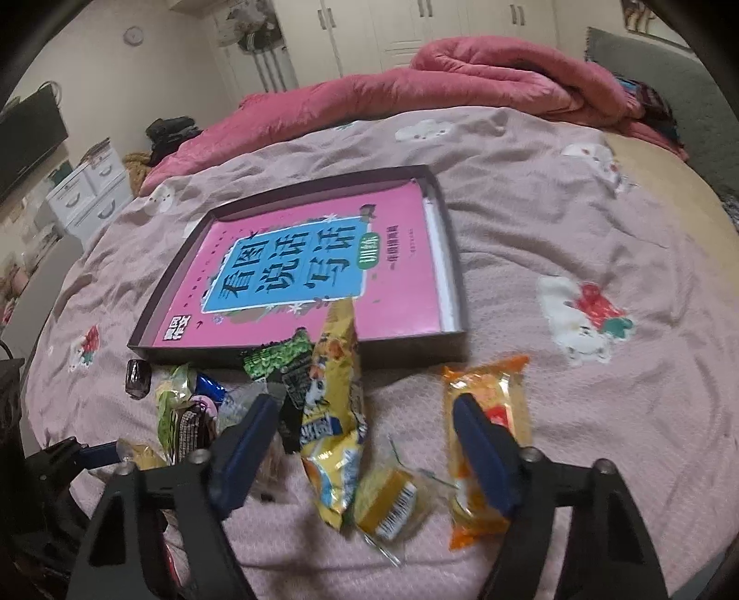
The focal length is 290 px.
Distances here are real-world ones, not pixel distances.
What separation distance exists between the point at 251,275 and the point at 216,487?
0.24m

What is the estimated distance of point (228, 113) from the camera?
2267 millimetres

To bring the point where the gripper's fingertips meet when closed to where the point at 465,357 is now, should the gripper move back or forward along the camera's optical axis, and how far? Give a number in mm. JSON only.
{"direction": "forward", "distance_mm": 44}

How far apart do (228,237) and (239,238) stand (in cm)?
2.4

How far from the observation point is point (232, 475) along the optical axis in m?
0.07

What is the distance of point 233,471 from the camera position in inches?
2.71

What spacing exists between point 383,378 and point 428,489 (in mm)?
79

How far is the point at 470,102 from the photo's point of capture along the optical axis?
506mm

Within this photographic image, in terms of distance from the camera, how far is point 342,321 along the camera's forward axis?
13.7 cm

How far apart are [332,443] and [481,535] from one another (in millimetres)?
91

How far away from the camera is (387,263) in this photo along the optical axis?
23.6 cm

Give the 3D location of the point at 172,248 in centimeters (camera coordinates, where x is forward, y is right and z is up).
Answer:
(32.3, -27.4, 10.5)

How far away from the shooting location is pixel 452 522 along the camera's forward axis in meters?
0.12

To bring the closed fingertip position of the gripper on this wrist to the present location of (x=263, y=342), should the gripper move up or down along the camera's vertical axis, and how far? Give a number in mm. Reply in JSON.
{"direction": "up", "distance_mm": 21}

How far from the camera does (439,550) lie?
0.11 m

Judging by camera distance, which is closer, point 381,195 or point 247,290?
point 247,290

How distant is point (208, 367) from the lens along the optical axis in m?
0.20

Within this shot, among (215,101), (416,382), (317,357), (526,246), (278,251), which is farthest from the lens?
(215,101)

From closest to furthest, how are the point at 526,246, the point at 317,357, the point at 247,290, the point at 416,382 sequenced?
the point at 317,357 → the point at 416,382 → the point at 526,246 → the point at 247,290

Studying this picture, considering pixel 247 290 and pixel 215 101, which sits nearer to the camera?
pixel 247 290

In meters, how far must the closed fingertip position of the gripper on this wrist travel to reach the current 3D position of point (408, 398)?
0.04

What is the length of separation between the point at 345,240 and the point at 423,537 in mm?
249

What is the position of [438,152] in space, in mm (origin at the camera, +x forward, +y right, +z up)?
(307, 91, 218)

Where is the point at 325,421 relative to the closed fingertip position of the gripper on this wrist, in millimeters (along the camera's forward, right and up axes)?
(2, -21, -11)

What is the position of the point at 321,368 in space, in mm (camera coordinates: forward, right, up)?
(135, -22, -22)

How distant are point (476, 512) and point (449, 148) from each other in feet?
1.24

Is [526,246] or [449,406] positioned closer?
[449,406]
